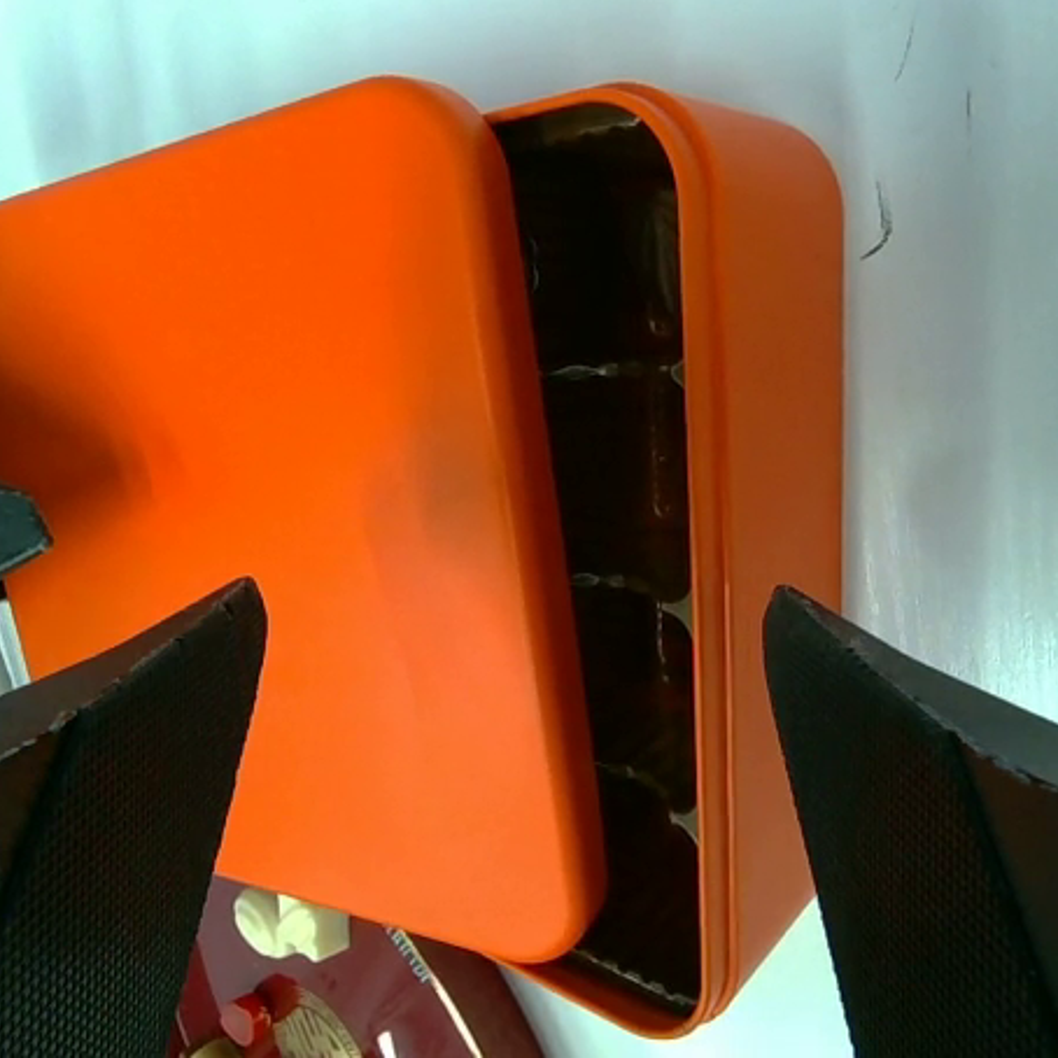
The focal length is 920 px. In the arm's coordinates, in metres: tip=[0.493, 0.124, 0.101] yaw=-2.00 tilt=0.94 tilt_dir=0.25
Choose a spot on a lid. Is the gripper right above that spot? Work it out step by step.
Lid: pixel (241, 348)
Where the gripper would land: (650, 558)
Offset right in the image ≈ -0.072 m
Offset up in the image ≈ 0.040 m
Image right, in the arm's axes = (cos(yaw), sin(yaw)) = (cos(-2.00), sin(-2.00)) = (-0.416, -0.909)
Image up, in the arm's axes = (-sin(yaw), cos(yaw)) = (0.909, -0.416)
Move = offset right * image right + offset up * image up = -0.072 * (-0.416, -0.909) + 0.040 * (0.909, -0.416) = (0.066, 0.049) m
Target = tip + move = (0.493, 0.124) + (0.066, 0.049) = (0.559, 0.173) m
Distance to move = sqrt(0.066^2 + 0.049^2) = 0.082 m
Lined up (within 0.02 m)? 0.082 >= 0.02, so no
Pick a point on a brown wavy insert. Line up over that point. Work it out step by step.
Brown wavy insert: pixel (595, 182)
Where the gripper would land: (650, 558)
Offset right in the image ≈ -0.013 m
Offset up in the image ≈ 0.072 m
Image right, in the arm's axes = (cos(yaw), sin(yaw)) = (cos(-2.00), sin(-2.00)) = (-0.416, -0.909)
Image up, in the arm's axes = (-sin(yaw), cos(yaw)) = (0.909, -0.416)
Move = offset right * image right + offset up * image up = -0.013 * (-0.416, -0.909) + 0.072 * (0.909, -0.416) = (0.071, -0.018) m
Target = tip + move = (0.493, 0.124) + (0.071, -0.018) = (0.564, 0.106) m
Distance to move = sqrt(0.071^2 + (-0.018)^2) = 0.073 m
Already lined up (within 0.02 m)? 0.073 >= 0.02, so no
